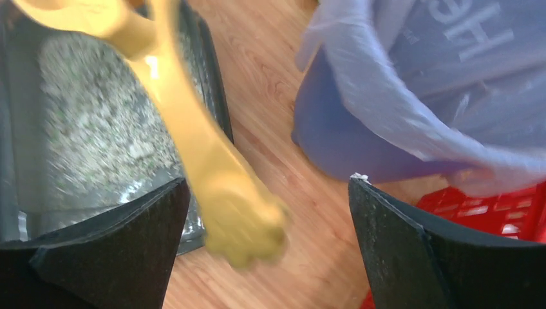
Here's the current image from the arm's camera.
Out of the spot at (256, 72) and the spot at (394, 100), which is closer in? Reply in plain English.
Closer: the spot at (394, 100)
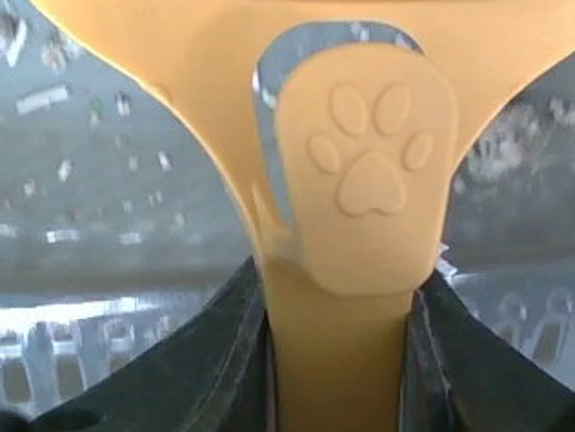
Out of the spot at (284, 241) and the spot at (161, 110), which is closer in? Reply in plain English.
Closer: the spot at (284, 241)
